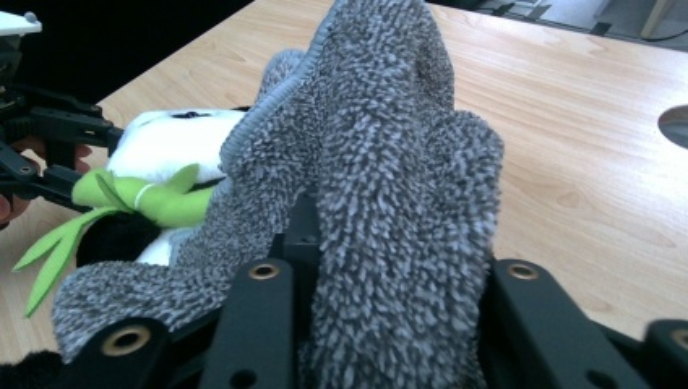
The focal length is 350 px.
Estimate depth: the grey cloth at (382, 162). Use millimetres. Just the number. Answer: 78
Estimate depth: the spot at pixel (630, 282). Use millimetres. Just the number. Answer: 198
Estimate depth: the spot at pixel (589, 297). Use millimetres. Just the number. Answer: 198
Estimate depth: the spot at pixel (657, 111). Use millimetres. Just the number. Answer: 263
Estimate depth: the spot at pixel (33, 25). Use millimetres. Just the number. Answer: 213
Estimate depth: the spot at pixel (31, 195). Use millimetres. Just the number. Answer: 208
